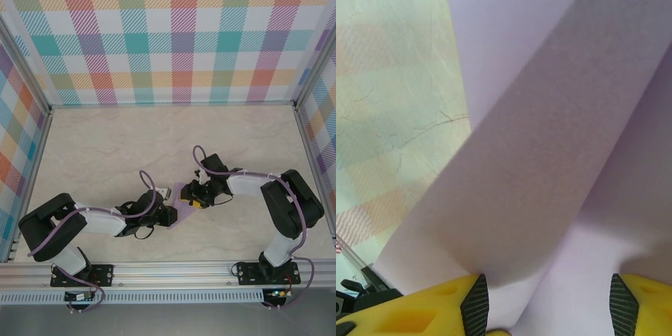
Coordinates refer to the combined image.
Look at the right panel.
Centering the tool tip on the paper at 608,109 calls for a sideways translation of 0.5 inches to the right.
The paper at 608,109 is at a depth of 2.8 inches.
In the gripper's frame, the paper at 608,109 sits relative to its pointing line, up or down, at 2.2 inches up.
